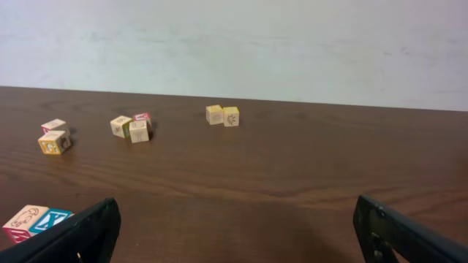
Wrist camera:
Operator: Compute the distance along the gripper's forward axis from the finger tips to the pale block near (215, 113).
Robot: 38.2 cm.
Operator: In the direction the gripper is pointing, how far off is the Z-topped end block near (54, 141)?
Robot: 27.1 cm.
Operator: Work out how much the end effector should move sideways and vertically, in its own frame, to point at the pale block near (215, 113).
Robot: Left by 3.6 cm, down by 9.8 cm.
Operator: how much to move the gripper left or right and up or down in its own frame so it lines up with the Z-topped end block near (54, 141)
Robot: Left by 29.4 cm, down by 10.6 cm.
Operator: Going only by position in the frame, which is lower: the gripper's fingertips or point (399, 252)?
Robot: Point (399, 252).
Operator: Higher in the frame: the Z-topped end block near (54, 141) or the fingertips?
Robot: The Z-topped end block near (54, 141).
